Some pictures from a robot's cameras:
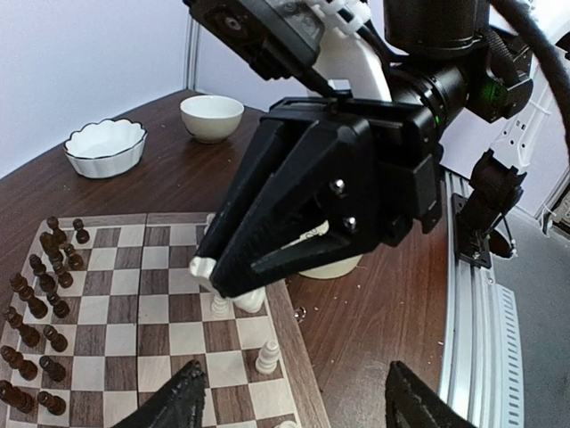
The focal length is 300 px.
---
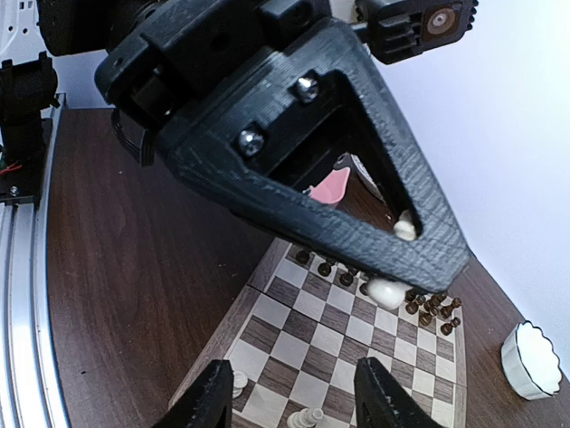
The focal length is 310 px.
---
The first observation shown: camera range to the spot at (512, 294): 372 mm
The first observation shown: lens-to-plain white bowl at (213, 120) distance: 465 mm
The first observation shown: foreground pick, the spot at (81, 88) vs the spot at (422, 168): the spot at (422, 168)
